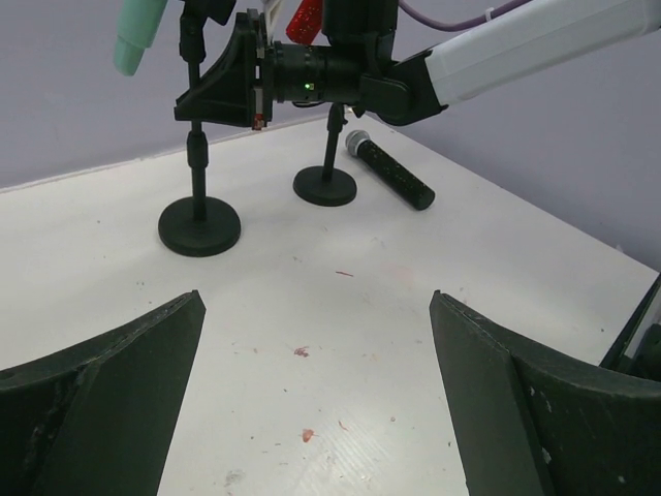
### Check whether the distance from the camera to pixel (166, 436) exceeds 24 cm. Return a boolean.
False

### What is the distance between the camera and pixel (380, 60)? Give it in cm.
~40.7 cm

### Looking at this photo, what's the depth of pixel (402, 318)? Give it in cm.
~50.1 cm

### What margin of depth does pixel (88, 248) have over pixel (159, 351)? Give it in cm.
~40.2 cm

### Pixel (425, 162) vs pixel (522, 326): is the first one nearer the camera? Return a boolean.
False

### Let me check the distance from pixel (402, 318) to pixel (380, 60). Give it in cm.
~29.4 cm

